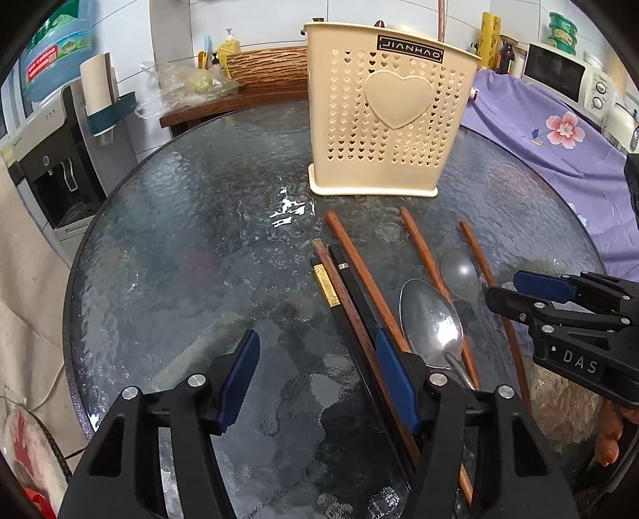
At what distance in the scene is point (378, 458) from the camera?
0.312 ft

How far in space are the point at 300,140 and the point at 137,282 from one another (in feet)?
0.903

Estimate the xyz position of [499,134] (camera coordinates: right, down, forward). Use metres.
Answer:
(0.579, -0.434, 0.539)

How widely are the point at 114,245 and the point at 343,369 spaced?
9.63 inches

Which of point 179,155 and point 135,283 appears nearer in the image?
point 135,283

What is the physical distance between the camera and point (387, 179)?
0.214 meters

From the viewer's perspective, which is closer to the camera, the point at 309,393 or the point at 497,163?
the point at 309,393

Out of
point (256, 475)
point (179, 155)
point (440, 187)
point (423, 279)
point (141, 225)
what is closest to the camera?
point (256, 475)

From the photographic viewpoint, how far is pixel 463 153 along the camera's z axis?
32.6 cm

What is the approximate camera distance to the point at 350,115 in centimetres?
16.1

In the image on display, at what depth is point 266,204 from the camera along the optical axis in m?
0.217

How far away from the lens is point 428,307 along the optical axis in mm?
129

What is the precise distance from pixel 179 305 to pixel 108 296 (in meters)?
0.082

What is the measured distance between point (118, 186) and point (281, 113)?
0.330 metres

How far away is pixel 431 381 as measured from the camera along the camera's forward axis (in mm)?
69

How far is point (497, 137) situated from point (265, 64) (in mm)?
752

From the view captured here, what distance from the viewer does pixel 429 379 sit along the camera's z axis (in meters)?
0.069

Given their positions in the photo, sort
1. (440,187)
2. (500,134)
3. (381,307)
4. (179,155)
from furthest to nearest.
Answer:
(500,134) → (179,155) → (440,187) → (381,307)

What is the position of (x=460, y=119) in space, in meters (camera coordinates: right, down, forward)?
(0.123, -0.131, 0.158)

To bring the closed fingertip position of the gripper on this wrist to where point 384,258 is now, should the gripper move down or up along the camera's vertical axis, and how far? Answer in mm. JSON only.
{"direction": "up", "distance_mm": 43}

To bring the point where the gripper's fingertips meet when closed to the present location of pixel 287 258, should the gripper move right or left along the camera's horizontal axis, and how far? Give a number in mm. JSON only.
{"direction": "left", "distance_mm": 23}

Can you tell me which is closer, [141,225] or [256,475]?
[256,475]

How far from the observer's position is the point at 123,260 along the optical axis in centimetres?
17.4

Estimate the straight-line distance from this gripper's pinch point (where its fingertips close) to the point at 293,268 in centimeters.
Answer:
5.7

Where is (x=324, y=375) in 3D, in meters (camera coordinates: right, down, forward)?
(0.003, 0.058, 0.125)

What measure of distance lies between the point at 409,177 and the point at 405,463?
8.98 inches

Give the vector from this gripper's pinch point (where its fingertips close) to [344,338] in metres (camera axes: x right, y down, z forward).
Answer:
(0.015, 0.005, 0.005)
